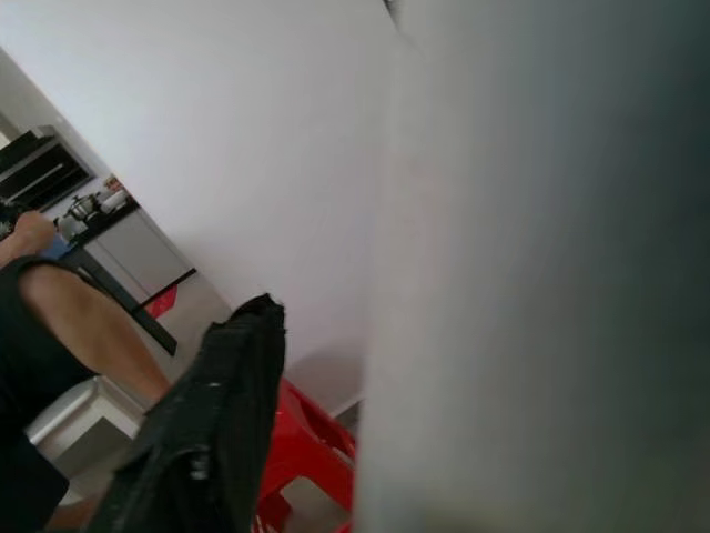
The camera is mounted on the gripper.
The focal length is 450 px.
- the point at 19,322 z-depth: 82.3 centimetres
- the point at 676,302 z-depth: 7.2 centimetres
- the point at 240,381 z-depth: 7.4 centimetres
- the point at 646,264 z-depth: 7.4 centimetres
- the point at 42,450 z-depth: 87.4 centimetres
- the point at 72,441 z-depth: 89.0 centimetres
